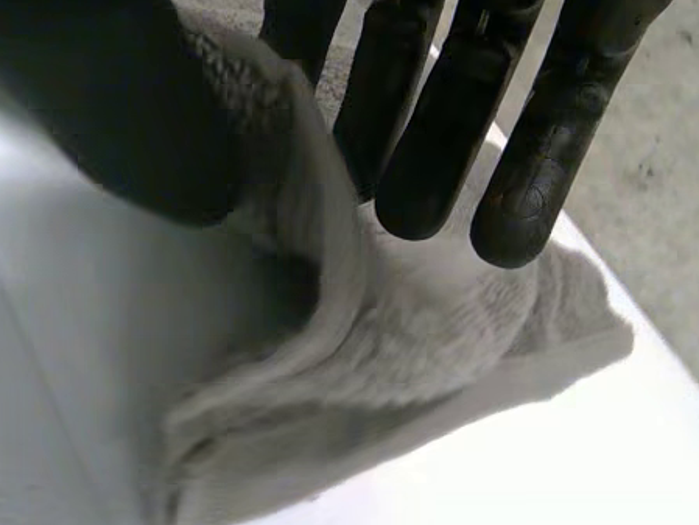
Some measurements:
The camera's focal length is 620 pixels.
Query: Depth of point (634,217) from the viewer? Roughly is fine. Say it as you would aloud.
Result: fifty-six centimetres
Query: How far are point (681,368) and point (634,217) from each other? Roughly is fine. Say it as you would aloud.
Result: fourteen centimetres
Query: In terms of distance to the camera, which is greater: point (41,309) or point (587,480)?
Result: point (587,480)
